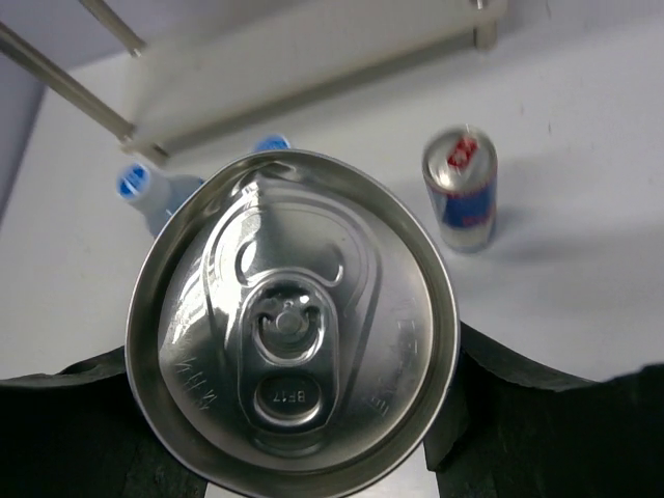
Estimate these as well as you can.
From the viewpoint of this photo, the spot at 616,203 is 0.368 metres away.
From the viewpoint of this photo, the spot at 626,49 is 0.415 metres away.
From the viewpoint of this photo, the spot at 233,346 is 0.073 metres away.
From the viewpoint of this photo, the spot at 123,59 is 0.724 metres away.
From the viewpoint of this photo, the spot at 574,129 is 0.405 metres away.
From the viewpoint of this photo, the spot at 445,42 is 0.496 metres away.
